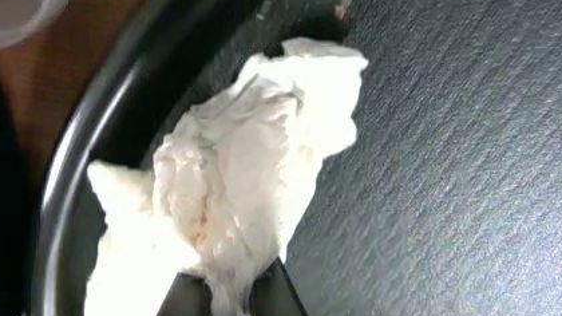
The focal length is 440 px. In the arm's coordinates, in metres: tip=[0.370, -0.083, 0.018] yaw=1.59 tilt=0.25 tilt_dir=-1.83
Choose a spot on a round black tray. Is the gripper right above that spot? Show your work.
Round black tray: pixel (477, 141)
Where the gripper would land: (252, 210)
Error right in the image ≈ 0.050 m
Error up in the image ≈ 0.027 m
Image right, in the arm's axes = (cos(yaw), sin(yaw)) = (cos(1.59), sin(1.59)) = (-0.019, 1.000)
Image up, in the arm's axes = (-sin(yaw), cos(yaw)) = (-1.000, -0.019)
Move = error right × image right + error up × image up = 0.050 × (-0.019, 1.000) + 0.027 × (-1.000, -0.019) = (-0.028, 0.049) m
Goal = tip + move = (0.370, -0.083) + (-0.028, 0.049) = (0.342, -0.034) m
Length of the move = √((-0.028)² + 0.049²) = 0.056 m
Lined up (within 0.02 m)? 0.056 ≥ 0.02, so no
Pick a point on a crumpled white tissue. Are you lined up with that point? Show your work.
Crumpled white tissue: pixel (236, 173)
Where the gripper would land: (252, 210)
Error right in the image ≈ 0.000 m
Error up in the image ≈ 0.023 m
Image right, in the arm's axes = (cos(yaw), sin(yaw)) = (cos(1.59), sin(1.59)) = (-0.019, 1.000)
Image up, in the arm's axes = (-sin(yaw), cos(yaw)) = (-1.000, -0.019)
Move = error right × image right + error up × image up = 0.000 × (-0.019, 1.000) + 0.023 × (-1.000, -0.019) = (-0.023, 0.000) m
Goal = tip + move = (0.370, -0.083) + (-0.023, 0.000) = (0.347, -0.083) m
Length of the move = √((-0.023)² + 0.000²) = 0.023 m
Lined up (within 0.02 m)? 0.023 ≥ 0.02, so no
